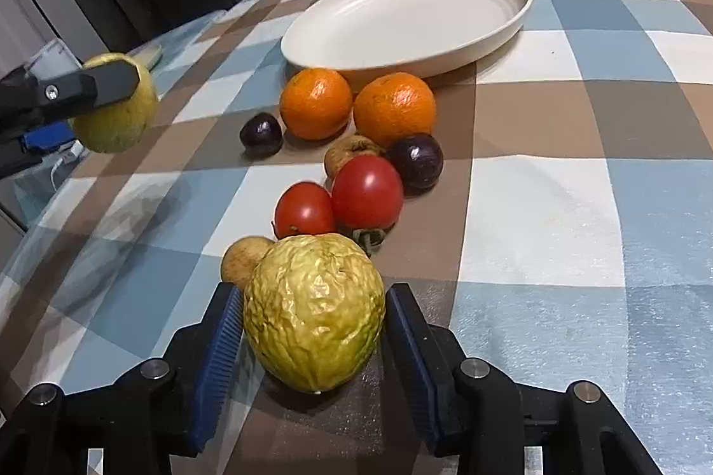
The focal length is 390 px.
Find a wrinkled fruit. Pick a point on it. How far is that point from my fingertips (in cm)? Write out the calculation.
Where the fingertips would meet: pixel (315, 307), depth ≈ 12.9 cm
Wrinkled fruit: pixel (313, 294), depth ≈ 9.9 cm
Forward = object depth − fingertip depth = 9.9 − 12.9 = -3.0 cm
Right of the fingertips ≈ -0.1 cm
Down from the fingertips ≈ -1.2 cm
Total distance = √(forward² + right² + down²) = √((-3.0)² + (-0.1)² + (-1.2)²) = 3.2 cm
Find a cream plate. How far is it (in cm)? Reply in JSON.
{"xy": [427, 19], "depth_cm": 27.5}
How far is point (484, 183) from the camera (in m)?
0.16
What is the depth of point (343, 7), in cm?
33.2
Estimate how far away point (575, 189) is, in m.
0.14
